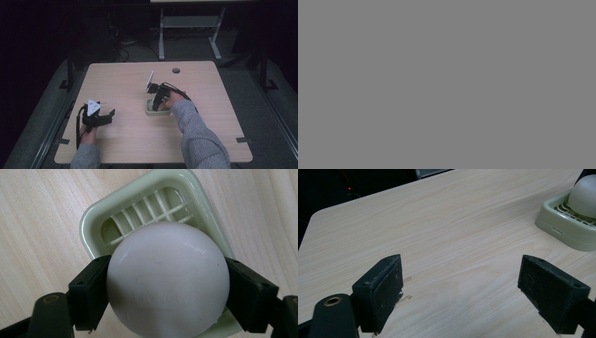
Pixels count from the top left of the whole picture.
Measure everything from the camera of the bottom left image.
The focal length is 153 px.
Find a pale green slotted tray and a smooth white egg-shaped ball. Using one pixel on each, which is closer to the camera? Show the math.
Pale green slotted tray: pixel (105, 211), depth ≈ 9.8 cm
Smooth white egg-shaped ball: pixel (167, 277), depth ≈ 6.9 cm
Depths: 6.9 < 9.8
Closer: smooth white egg-shaped ball
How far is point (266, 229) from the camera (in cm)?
12.3
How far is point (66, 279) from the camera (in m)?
0.14
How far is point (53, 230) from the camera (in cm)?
13.5
